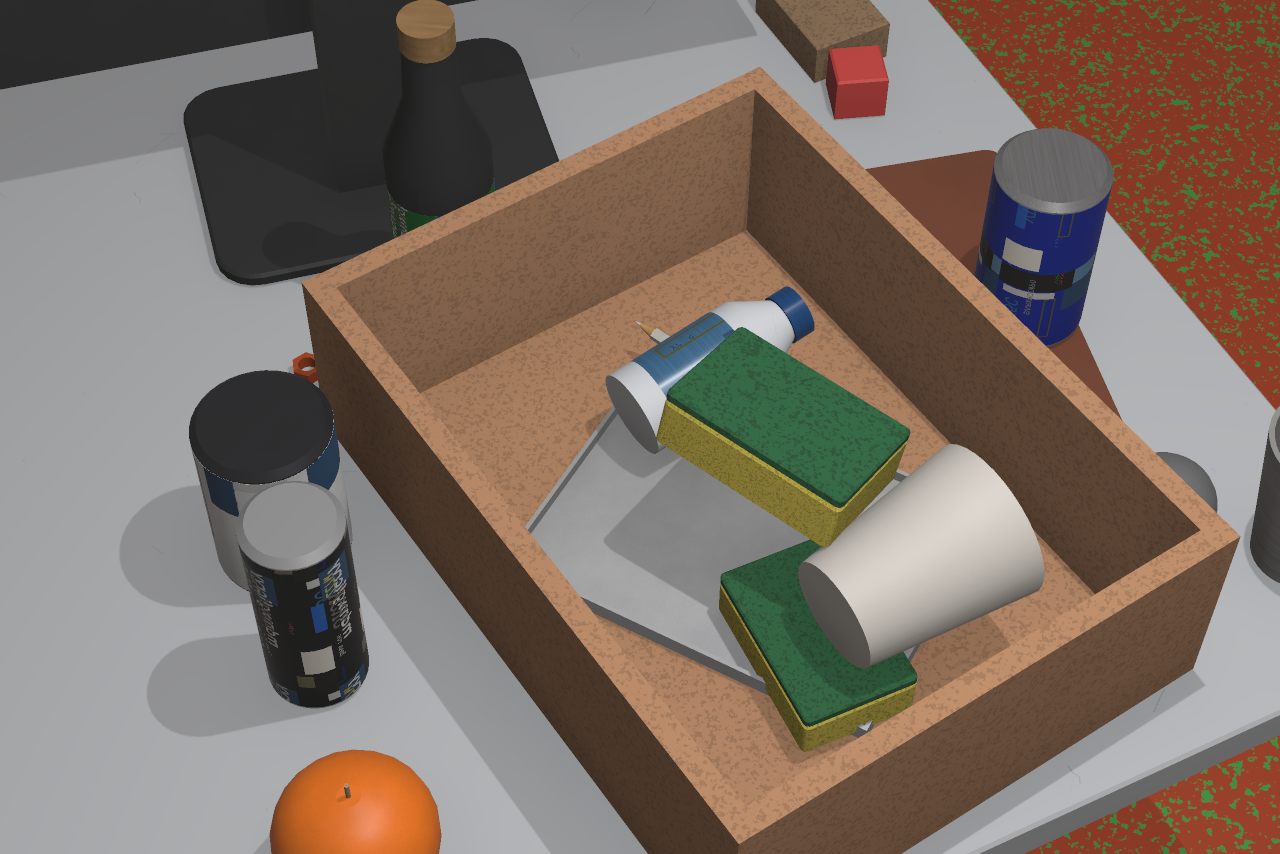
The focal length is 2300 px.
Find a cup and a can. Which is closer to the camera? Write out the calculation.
Cup: pixel (923, 560), depth: about 112.7 cm
Can: pixel (1044, 228), depth: about 126.5 cm
Comparison: 112.7 < 126.5
Closer: cup
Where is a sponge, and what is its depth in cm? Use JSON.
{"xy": [805, 654], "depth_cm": 117.2}
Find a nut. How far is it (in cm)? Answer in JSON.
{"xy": [304, 363], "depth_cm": 133.6}
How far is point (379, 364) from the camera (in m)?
1.18
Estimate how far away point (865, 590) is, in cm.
112.3
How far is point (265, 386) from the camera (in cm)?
118.8
